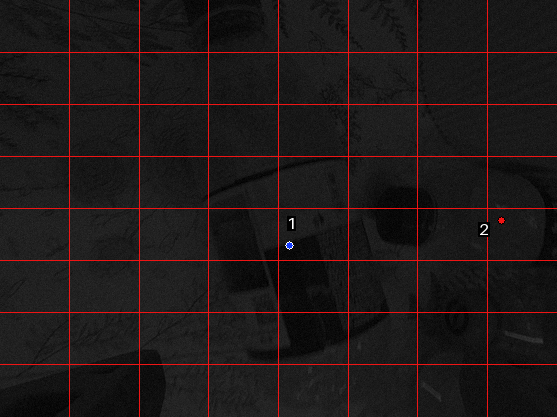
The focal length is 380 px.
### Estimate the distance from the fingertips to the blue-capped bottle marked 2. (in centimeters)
Approx. 14 centimetres.

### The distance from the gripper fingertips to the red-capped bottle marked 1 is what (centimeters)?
Approx. 5 centimetres.

